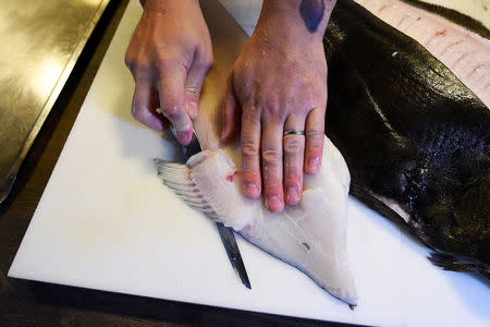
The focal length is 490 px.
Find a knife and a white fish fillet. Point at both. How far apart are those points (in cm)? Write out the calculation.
Knife: pixel (221, 227), depth ≈ 47.3 cm
White fish fillet: pixel (281, 230), depth ≈ 45.2 cm
Gap across the image ≈ 5.7 cm
Depth gap = 47.3 - 45.2 = 2.1 cm
Total distance = √(gap across the image² + depth gap²) = √(5.7² + 2.1²) = 6.1 cm
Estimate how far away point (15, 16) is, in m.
0.661
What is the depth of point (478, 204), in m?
0.445
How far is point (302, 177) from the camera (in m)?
0.447
